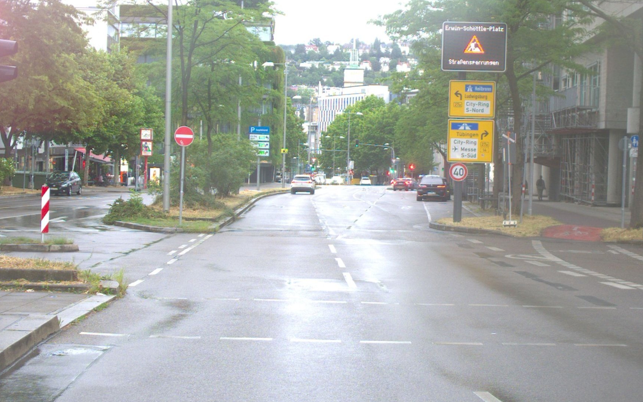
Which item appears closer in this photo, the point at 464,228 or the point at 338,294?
the point at 338,294

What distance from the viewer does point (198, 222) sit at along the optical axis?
4013cm

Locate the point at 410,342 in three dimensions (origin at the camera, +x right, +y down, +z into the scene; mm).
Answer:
(889, 1396, 12678)

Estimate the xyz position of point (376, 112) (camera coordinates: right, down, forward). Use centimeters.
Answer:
(181, -290, 4209)

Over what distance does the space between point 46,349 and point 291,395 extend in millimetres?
3021

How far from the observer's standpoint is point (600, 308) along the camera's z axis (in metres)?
16.7

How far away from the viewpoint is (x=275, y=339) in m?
12.8

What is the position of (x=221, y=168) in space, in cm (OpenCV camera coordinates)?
(-432, -141, 5504)

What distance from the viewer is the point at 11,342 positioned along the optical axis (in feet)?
35.5

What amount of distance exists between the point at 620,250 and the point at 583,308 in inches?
611

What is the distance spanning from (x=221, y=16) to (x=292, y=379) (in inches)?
1836

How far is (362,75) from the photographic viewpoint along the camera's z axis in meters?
42.0

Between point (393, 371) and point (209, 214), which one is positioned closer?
point (393, 371)

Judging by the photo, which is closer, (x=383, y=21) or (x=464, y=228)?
(x=464, y=228)

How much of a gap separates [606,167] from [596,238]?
3870 centimetres

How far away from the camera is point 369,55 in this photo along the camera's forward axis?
1639 inches

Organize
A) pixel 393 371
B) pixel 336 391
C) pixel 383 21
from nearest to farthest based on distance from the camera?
pixel 336 391 < pixel 393 371 < pixel 383 21

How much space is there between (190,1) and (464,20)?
11011 mm

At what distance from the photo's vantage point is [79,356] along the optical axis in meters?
11.4

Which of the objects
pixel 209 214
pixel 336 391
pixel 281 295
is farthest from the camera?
pixel 209 214

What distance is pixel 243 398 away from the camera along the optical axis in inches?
361

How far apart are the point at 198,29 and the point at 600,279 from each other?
103ft

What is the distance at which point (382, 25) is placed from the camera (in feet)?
155
